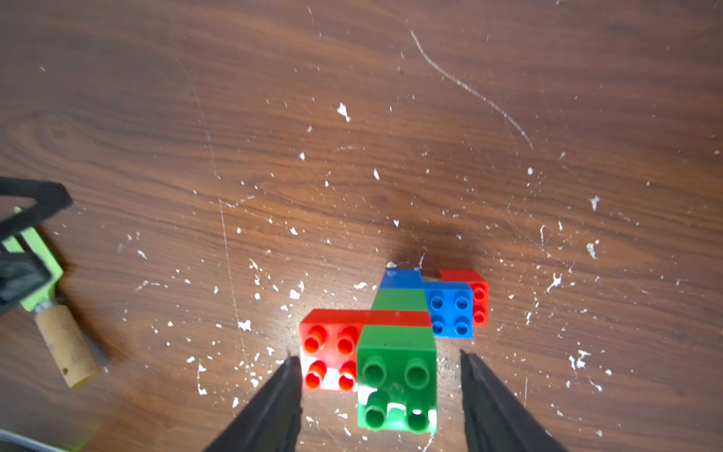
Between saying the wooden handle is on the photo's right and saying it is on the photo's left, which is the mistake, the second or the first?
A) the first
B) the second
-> A
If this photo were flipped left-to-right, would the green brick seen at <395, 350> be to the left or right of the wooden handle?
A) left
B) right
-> A
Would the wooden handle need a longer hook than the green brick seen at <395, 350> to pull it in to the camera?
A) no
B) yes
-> B
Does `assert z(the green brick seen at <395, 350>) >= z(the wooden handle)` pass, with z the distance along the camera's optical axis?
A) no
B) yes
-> A
